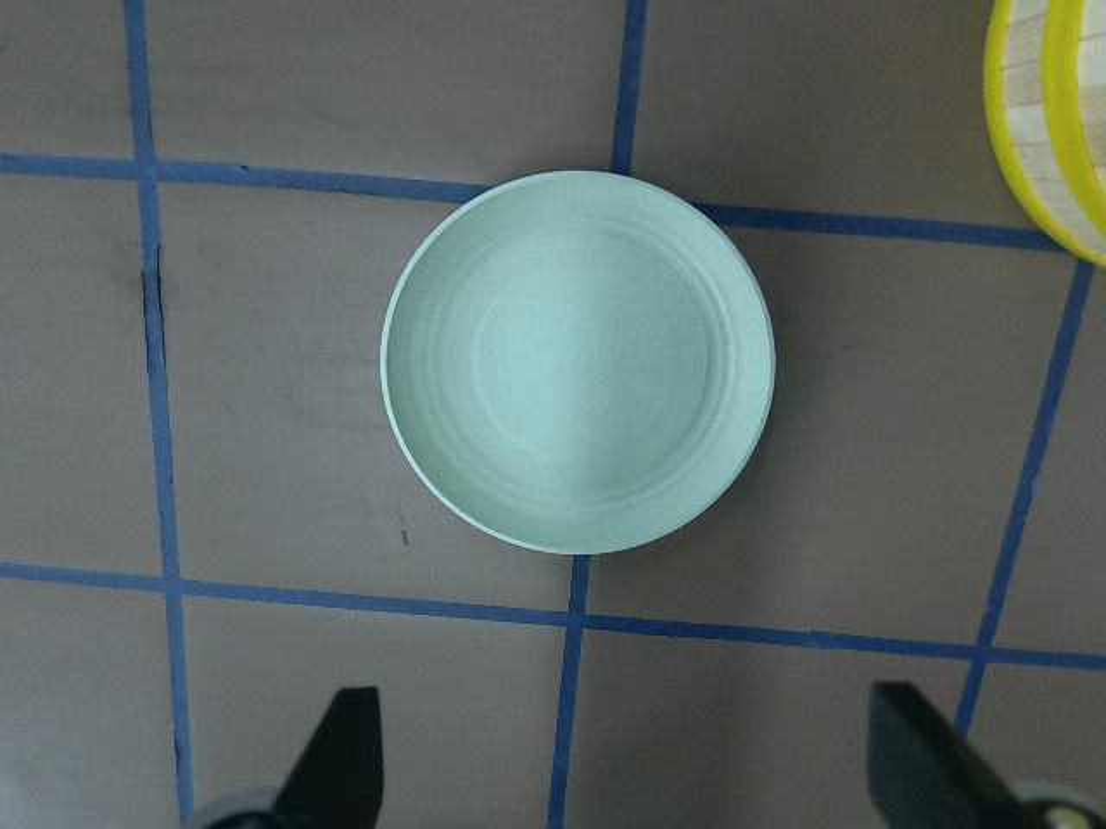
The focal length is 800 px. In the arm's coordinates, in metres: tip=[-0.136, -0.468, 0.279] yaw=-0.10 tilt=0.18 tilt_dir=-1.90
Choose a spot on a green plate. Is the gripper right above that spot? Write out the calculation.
Green plate: at (578, 360)
Where the gripper would land: (601, 381)
Offset right in the image ≈ -0.012 m
Offset up in the image ≈ 0.011 m
Image right, in the arm's axes = (cos(yaw), sin(yaw)) = (cos(-0.10), sin(-0.10)) = (0.995, -0.100)
Image up, in the arm's axes = (-sin(yaw), cos(yaw)) = (0.100, 0.995)
Move = offset right × image right + offset up × image up = -0.012 × (0.995, -0.100) + 0.011 × (0.100, 0.995) = (-0.011, 0.012) m
Goal = tip + move = (-0.136, -0.468) + (-0.011, 0.012) = (-0.147, -0.456) m
Length of the move = √((-0.011)² + 0.012²) = 0.016 m
Lined up (within 0.02 m)? 0.016 < 0.02, so yes
